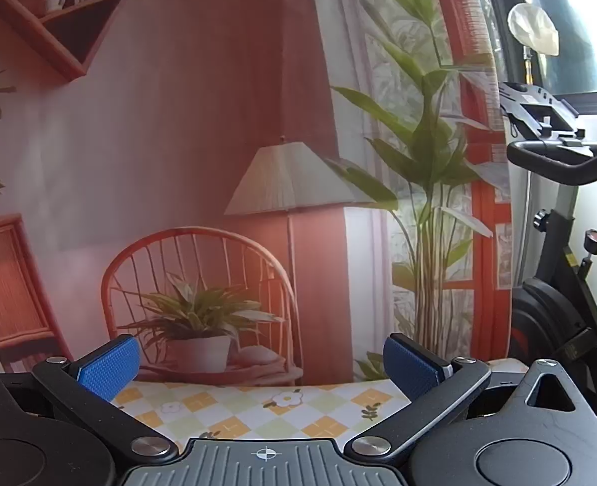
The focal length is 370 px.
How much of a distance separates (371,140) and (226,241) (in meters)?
0.34

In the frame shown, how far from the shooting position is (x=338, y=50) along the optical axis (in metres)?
0.65

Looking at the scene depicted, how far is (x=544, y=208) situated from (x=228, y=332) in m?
0.83

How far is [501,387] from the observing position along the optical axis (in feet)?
0.26

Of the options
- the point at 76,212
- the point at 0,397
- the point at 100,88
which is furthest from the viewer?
the point at 76,212

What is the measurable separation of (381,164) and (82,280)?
25.82 inches

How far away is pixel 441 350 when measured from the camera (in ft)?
2.65

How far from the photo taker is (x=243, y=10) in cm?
61.0

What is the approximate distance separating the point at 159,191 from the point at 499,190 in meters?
0.71

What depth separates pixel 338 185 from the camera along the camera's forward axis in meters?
0.71

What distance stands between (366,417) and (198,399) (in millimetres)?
325

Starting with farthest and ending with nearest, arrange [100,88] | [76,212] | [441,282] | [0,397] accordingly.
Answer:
[441,282], [76,212], [100,88], [0,397]

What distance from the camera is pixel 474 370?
0.278 feet

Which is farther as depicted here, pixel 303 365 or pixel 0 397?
pixel 303 365

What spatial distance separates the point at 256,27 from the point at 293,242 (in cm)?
42.3

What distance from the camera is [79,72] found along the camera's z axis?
0.59 metres

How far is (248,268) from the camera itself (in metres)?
0.74

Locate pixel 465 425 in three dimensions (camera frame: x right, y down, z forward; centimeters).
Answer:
(3.3, 3.5, 6.2)

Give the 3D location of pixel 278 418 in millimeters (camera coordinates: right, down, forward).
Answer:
(-30, 302, 601)

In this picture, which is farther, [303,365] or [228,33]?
[303,365]

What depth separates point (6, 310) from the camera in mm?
680

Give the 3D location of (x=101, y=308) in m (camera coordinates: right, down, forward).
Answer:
(-0.422, 0.141, 0.723)

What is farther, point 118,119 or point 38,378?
point 118,119
